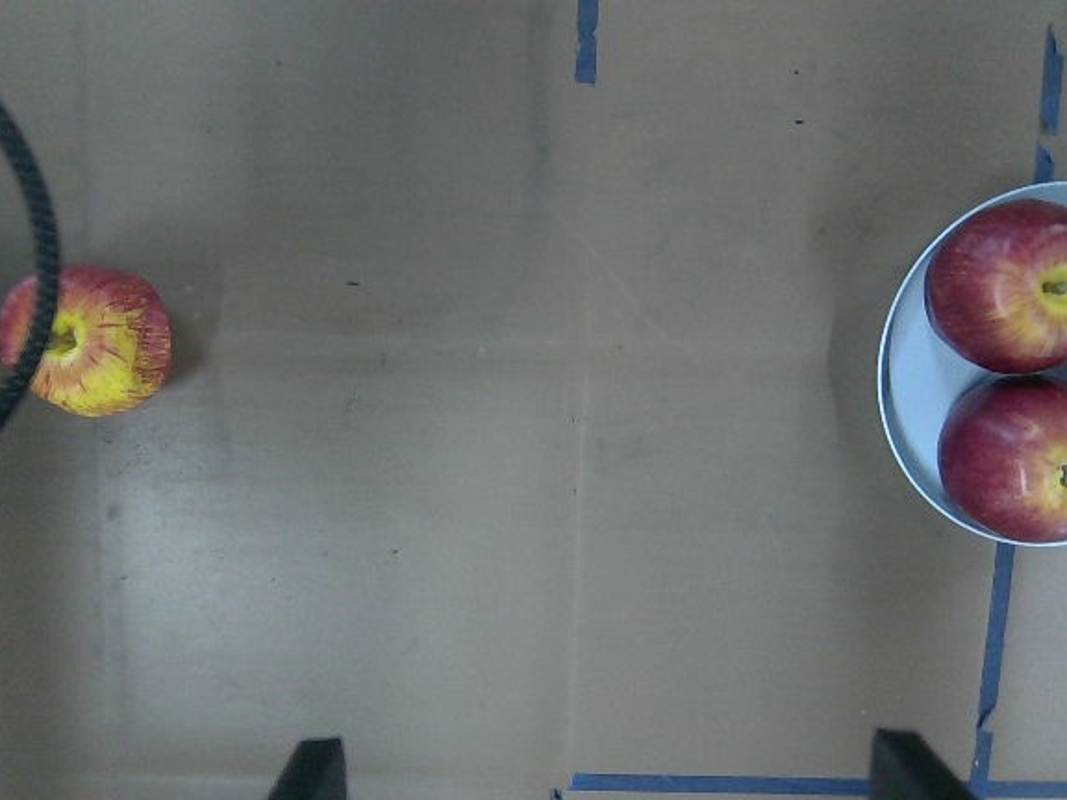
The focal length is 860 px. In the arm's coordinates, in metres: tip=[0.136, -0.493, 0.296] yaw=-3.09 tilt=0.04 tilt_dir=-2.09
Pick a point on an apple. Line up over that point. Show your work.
Apple: pixel (1023, 282)
Spot straight below the gripper: (554, 519)
Error right in the image ~ 0.203 m
Error up in the image ~ 0.111 m
Image right, in the arm's axes = (cos(yaw), sin(yaw)) = (cos(-3.09), sin(-3.09)) = (-0.999, -0.052)
Image up, in the arm's axes = (-sin(yaw), cos(yaw)) = (0.052, -0.999)
Move = error right * image right + error up * image up = 0.203 * (-0.999, -0.052) + 0.111 * (0.052, -0.999) = (-0.197, -0.121) m
New position = tip + move = (0.136, -0.493) + (-0.197, -0.121) = (-0.061, -0.614) m
Length of the move = sqrt((-0.197)**2 + (-0.121)**2) = 0.231 m
Lined up before the move (within 0.02 m)? 0.231 >= 0.02, so no
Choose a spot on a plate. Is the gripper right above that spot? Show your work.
Plate: pixel (925, 375)
Spot straight below the gripper: (554, 519)
Error right in the image ~ 0.190 m
Error up in the image ~ 0.072 m
Image right, in the arm's axes = (cos(yaw), sin(yaw)) = (cos(-3.09), sin(-3.09)) = (-0.999, -0.052)
Image up, in the arm's axes = (-sin(yaw), cos(yaw)) = (0.052, -0.999)
Move = error right * image right + error up * image up = 0.190 * (-0.999, -0.052) + 0.072 * (0.052, -0.999) = (-0.186, -0.082) m
New position = tip + move = (0.136, -0.493) + (-0.186, -0.082) = (-0.050, -0.575) m
Length of the move = sqrt((-0.186)**2 + (-0.082)**2) = 0.203 m
Lined up (within 0.02 m)? 0.203 >= 0.02, so no
